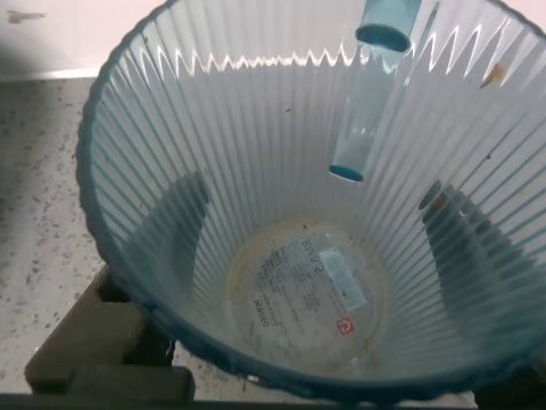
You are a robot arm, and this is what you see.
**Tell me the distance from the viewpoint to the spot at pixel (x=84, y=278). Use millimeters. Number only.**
172

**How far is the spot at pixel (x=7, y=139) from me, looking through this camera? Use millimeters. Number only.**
209

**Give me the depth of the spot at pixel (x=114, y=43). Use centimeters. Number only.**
22.3

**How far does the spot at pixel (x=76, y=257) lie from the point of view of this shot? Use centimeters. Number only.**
17.7

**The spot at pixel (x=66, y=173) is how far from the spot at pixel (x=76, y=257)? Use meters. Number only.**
0.050

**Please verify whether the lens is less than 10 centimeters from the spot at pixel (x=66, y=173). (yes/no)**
No

